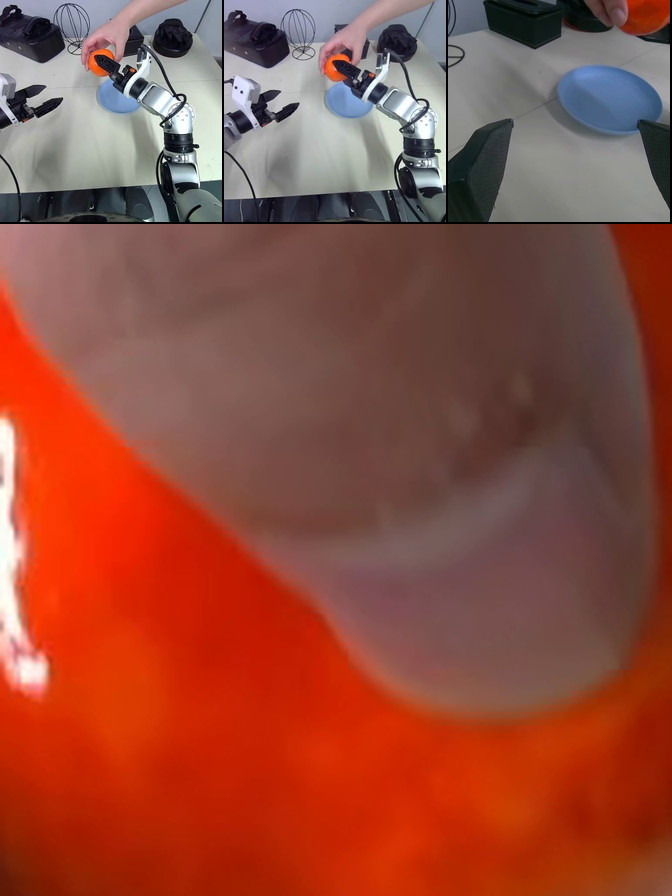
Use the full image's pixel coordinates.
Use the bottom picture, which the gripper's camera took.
* **depth to the point at (307,591):** 64 mm
* **the point at (238,695) distance to camera:** 70 mm
* **camera depth of the point at (85,598):** 70 mm
* **the fruit at (300,671) z distance from camera:** 70 mm
* **the point at (273,608) camera distance:** 69 mm
* **the point at (200,671) range from camera:** 70 mm
* **depth to the point at (419,431):** 56 mm
